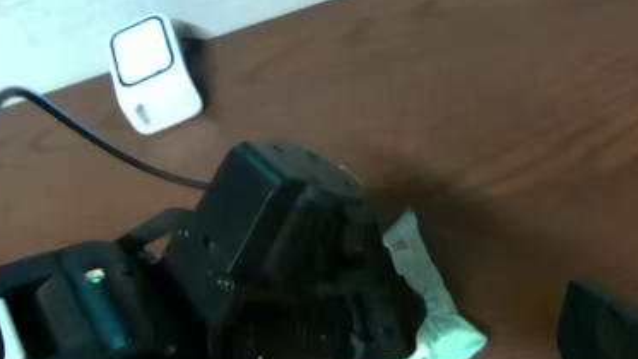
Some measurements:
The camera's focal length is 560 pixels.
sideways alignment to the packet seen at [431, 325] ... right: 11.3 centimetres
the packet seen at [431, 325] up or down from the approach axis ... down
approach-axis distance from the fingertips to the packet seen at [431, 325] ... 22.6 centimetres
